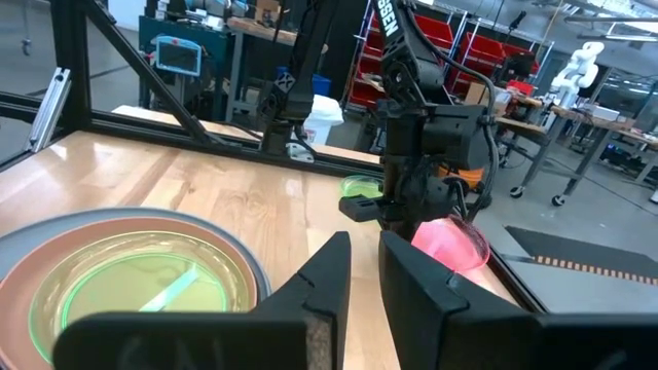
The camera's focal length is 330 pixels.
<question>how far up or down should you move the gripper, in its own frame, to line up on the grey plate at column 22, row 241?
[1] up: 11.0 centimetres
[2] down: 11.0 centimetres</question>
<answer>2</answer>
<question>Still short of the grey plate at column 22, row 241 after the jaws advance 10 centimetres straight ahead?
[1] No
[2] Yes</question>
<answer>2</answer>
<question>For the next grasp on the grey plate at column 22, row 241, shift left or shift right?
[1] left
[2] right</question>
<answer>1</answer>
